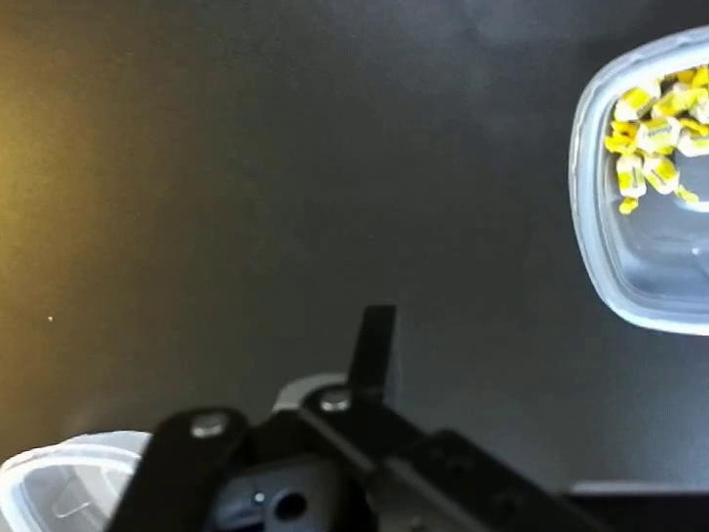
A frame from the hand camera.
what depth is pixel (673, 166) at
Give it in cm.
roughly 40.4 cm
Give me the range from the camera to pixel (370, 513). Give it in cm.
roughly 10.4 cm
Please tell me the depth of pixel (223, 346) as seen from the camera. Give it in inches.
roughly 22.7 in
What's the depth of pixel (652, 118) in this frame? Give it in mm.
roughly 397 mm
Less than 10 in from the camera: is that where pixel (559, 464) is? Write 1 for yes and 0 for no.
0
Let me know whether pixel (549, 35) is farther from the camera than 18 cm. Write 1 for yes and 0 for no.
1
